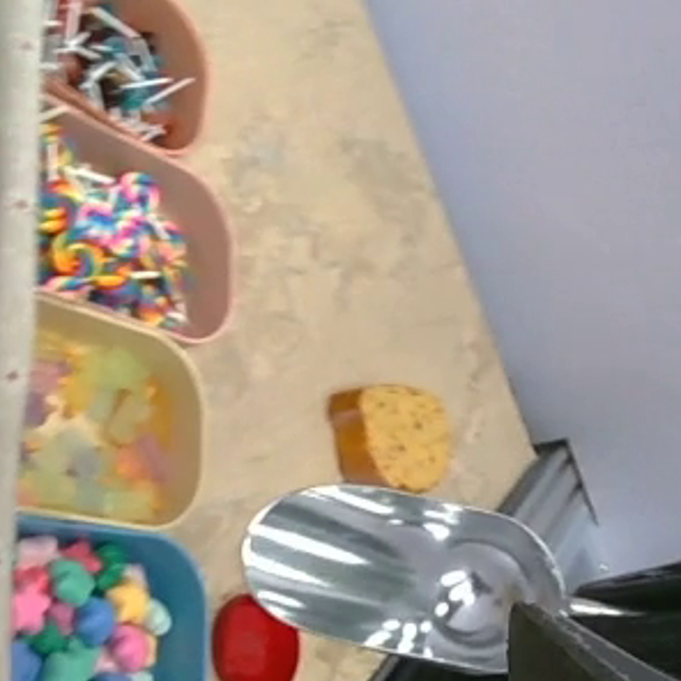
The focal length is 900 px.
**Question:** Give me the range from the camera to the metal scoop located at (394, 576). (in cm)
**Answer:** It's 31.2cm away.

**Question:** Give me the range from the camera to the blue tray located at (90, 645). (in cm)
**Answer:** It's 41.7cm away.

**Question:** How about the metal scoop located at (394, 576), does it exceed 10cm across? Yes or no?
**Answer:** no

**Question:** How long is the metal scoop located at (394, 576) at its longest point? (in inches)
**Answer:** 4.5in end to end.

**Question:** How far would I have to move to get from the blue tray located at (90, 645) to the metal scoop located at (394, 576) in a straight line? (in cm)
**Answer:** Straight line: 17.3cm.

